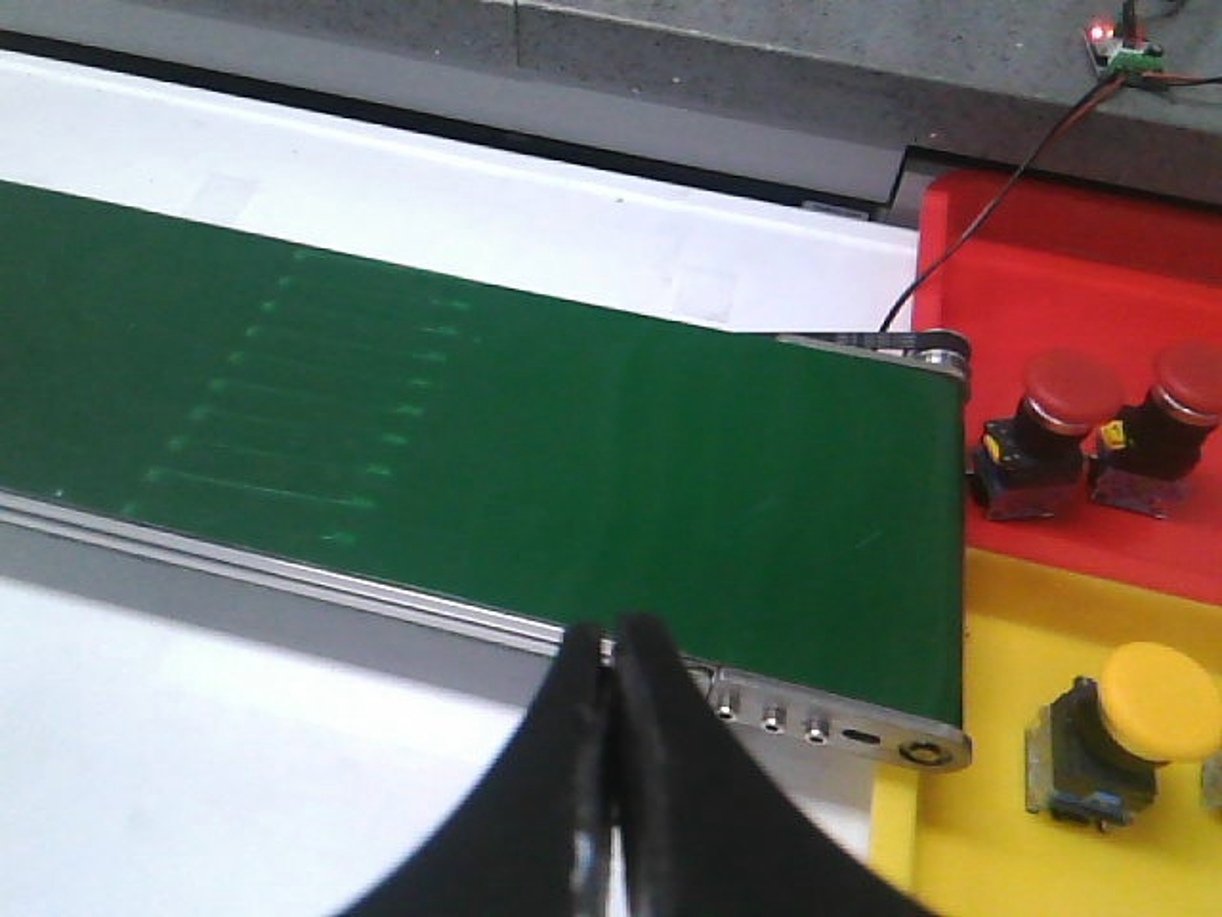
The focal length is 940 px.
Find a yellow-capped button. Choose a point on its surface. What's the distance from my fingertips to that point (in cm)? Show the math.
Where the fingertips would meet: pixel (628, 695), depth: about 11.7 cm
Yellow-capped button: pixel (1159, 702), depth: about 28.9 cm
Forward = object depth - fingertip depth = 28.9 - 11.7 = 17.2 cm
Right of the fingertips: about 16.6 cm
Down from the fingertips: about 4.9 cm
Straight-line distance = sqrt(forward^2 + right^2 + down^2) = sqrt(17.2^2 + 16.6^2 + 4.9^2) = 24.4 cm
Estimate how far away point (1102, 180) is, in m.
0.487
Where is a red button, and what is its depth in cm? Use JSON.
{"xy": [1190, 367], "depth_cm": 37.9}
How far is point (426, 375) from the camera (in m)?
0.366
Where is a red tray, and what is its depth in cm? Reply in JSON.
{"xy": [1104, 276], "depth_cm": 52.6}
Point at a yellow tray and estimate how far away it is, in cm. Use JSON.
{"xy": [957, 841], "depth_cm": 33.5}
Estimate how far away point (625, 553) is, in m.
0.320
